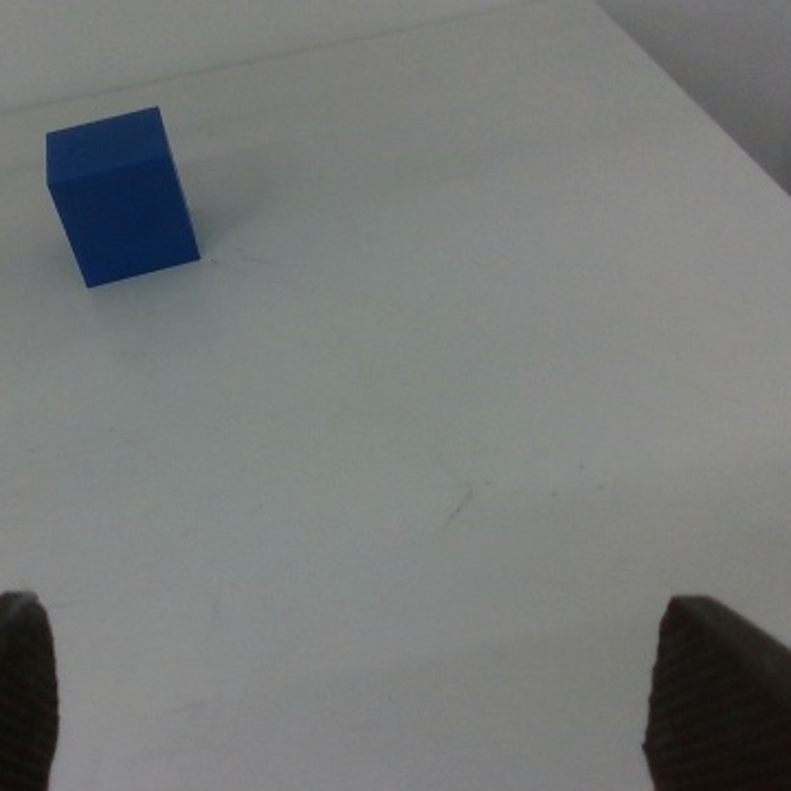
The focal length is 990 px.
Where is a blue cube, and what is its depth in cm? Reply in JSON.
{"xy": [115, 185], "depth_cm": 40.8}
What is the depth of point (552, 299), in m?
0.369
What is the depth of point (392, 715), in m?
0.248
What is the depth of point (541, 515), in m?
0.290
